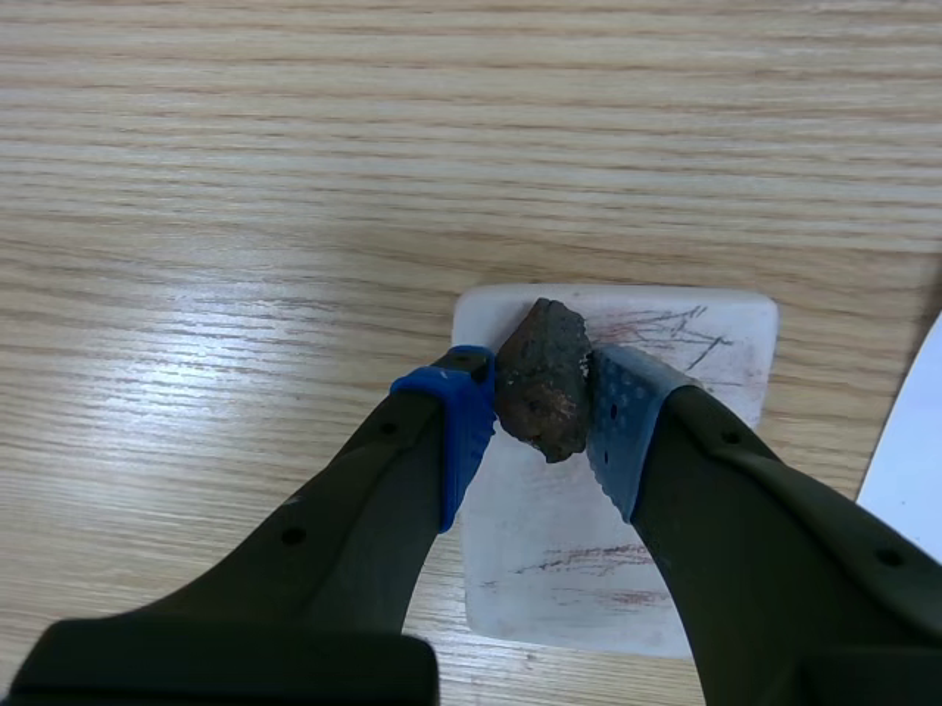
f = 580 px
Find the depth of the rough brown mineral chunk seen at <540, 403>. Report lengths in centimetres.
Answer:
Roughly 12.7 centimetres from the viewpoint.
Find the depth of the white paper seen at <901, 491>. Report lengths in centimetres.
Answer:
Roughly 13.2 centimetres from the viewpoint.
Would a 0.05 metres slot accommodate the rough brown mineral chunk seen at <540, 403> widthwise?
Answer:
yes
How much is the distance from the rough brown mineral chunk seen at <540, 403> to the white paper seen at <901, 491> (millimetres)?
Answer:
Estimated: 86 millimetres.
